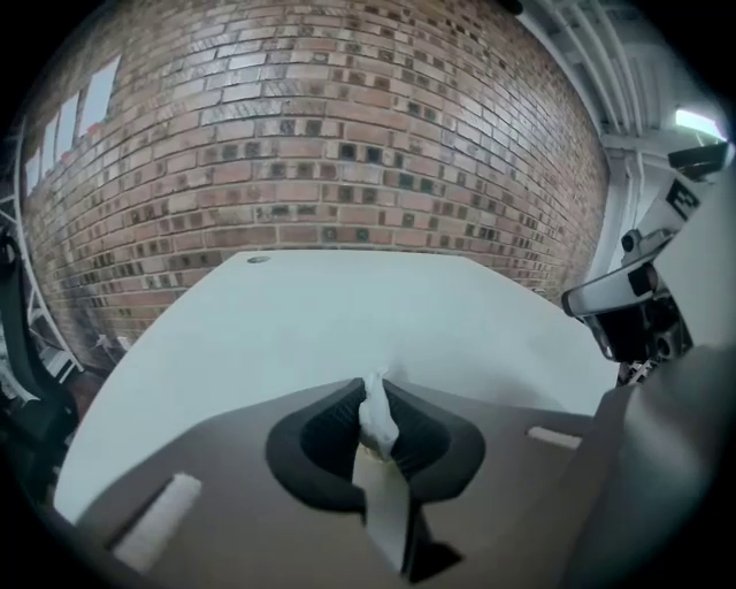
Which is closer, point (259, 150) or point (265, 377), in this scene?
point (265, 377)

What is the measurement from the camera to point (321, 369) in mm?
150

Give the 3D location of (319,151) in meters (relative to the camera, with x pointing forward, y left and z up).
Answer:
(0.377, 0.134, 0.383)

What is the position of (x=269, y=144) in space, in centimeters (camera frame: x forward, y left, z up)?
(33.2, 26.1, 39.3)

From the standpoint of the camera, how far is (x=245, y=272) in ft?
1.033

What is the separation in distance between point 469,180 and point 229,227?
80.8 centimetres

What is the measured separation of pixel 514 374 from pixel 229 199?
0.690m

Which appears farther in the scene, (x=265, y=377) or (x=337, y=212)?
(x=337, y=212)

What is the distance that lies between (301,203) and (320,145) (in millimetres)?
167

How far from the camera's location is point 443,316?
9.85 inches

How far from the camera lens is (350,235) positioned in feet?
1.679

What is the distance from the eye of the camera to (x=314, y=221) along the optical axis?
465 mm

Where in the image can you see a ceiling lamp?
(705, 121)

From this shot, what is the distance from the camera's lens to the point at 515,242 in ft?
2.324

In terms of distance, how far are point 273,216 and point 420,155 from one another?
47.8cm

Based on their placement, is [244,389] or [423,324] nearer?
[244,389]

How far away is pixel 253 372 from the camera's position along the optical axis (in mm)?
133

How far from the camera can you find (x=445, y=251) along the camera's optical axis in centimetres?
62.7
